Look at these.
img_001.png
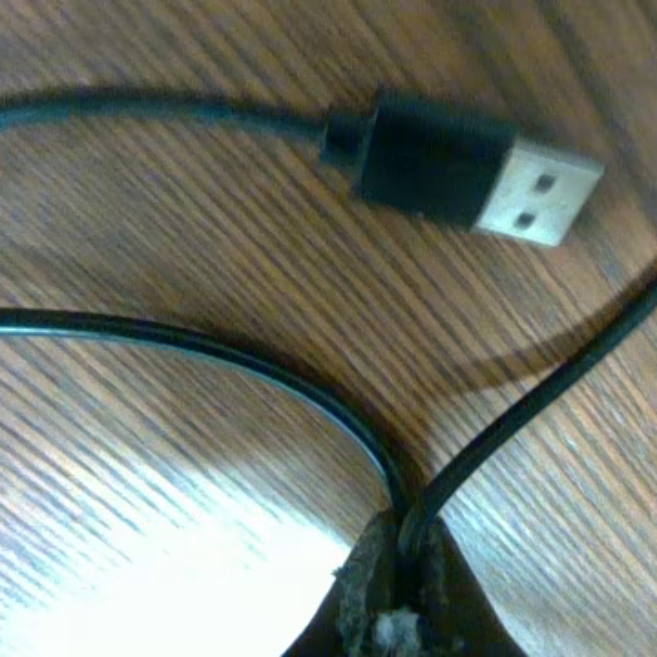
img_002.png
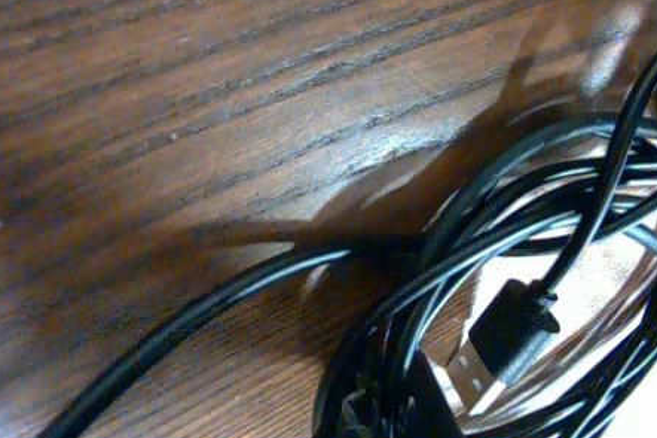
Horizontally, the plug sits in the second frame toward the right.
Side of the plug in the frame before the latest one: right.
